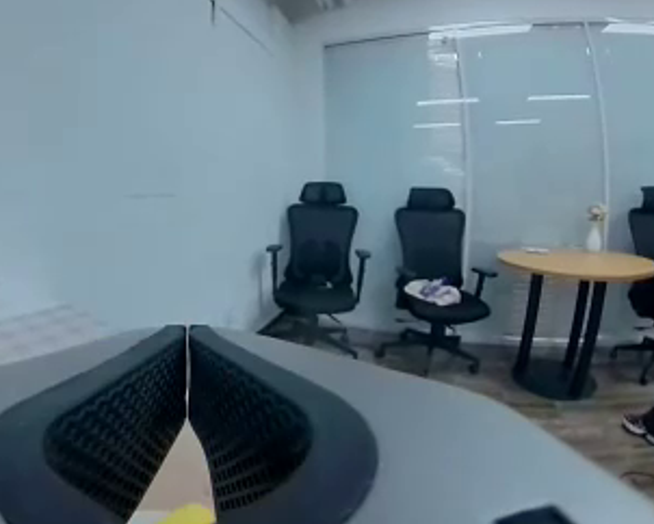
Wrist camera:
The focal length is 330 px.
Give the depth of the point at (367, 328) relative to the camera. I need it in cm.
Roughly 278.5cm.
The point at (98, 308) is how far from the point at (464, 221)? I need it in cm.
Looks like 231.2cm.
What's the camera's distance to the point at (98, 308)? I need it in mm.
933mm, roughly.
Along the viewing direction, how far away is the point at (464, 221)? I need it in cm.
About 242.1cm.
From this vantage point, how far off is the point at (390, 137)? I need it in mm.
I'd estimate 2500mm.
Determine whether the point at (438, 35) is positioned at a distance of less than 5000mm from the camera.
Yes.
